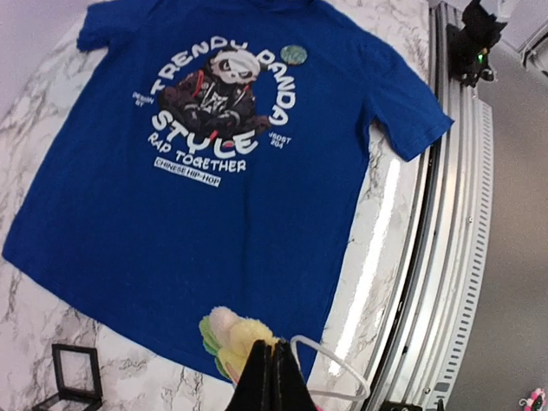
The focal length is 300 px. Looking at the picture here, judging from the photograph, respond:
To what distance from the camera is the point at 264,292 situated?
1.121 feet

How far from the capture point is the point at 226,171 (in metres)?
0.378

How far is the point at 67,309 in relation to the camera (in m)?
0.310

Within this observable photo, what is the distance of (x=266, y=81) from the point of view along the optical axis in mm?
418

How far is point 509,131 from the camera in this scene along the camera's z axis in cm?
47.9

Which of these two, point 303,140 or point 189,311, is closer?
point 189,311

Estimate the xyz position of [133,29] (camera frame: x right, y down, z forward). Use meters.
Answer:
(-0.252, -0.313, 0.423)

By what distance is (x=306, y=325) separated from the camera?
33.5 cm

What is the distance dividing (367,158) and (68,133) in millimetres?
452

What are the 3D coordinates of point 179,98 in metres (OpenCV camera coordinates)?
(-0.139, -0.157, 0.399)

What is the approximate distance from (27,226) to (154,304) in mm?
233

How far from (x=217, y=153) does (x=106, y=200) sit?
0.538ft

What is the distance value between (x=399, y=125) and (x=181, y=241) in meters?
0.354

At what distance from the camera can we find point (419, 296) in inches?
14.73

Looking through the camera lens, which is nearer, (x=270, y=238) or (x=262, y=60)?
(x=270, y=238)

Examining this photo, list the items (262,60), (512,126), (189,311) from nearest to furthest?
(189,311) → (262,60) → (512,126)

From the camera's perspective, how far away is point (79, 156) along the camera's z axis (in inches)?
14.24
